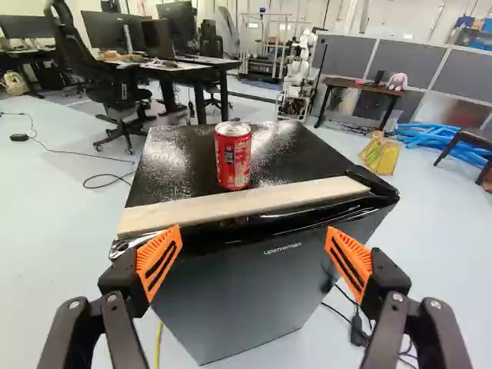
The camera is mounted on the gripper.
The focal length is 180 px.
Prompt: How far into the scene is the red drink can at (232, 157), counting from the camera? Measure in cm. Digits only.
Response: 29.5

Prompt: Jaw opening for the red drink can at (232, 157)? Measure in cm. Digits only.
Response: 5.7

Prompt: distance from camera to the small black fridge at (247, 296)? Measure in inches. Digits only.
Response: 16.0

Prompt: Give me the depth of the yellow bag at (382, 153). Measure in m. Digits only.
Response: 1.868

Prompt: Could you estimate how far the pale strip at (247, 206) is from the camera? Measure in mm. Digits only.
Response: 301

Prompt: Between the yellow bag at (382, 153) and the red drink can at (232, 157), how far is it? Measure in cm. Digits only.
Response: 210.1

